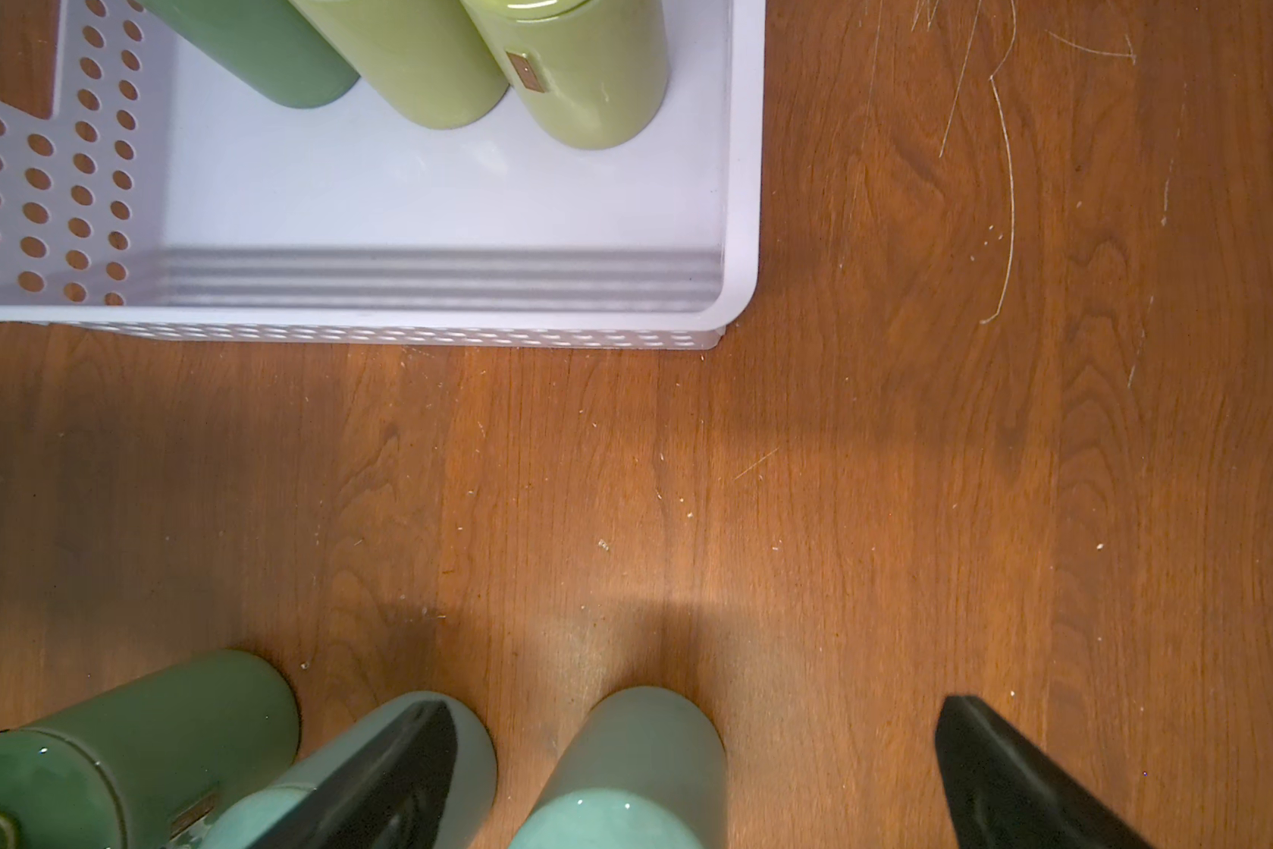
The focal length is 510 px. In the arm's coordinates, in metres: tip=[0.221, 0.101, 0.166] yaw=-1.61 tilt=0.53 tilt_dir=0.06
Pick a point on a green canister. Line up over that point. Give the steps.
Green canister: at (118, 775)
Where the gripper would land: (720, 572)
Gap right in the image ≈ -0.221 m
Gap up in the image ≈ -0.063 m
Image right, in the arm's axes = (cos(yaw), sin(yaw)) = (cos(-1.61), sin(-1.61)) = (-0.039, -0.999)
Image up, in the arm's axes = (-sin(yaw), cos(yaw)) = (0.999, -0.039)
Move = gap right × image right + gap up × image up = -0.221 × (-0.039, -0.999) + (-0.063) × (0.999, -0.039) = (-0.054, 0.223) m
Goal = tip + move = (0.221, 0.101) + (-0.054, 0.223) = (0.167, 0.324) m
Distance to move = √((-0.054)² + 0.223²) = 0.229 m
Lined up already (within 0.02 m)? 0.229 ≥ 0.02, so no
